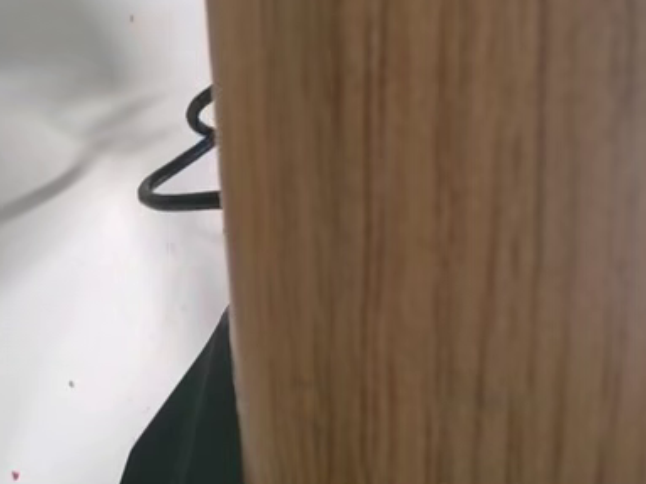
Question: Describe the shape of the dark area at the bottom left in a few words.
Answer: Roughly triangular, narrowing towards the top

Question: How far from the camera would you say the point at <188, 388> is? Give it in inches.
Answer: 3.1 inches

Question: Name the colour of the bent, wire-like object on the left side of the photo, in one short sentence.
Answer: The bent, wire-like object is black.

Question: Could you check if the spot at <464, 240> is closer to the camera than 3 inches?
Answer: Yes

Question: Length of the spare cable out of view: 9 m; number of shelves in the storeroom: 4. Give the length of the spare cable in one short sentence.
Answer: The spare cable is 9 m long.

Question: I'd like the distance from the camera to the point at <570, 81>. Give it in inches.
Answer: 2.0 inches

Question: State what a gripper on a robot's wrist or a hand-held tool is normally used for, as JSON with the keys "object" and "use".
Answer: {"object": "gripper", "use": "grasping and holding things"}

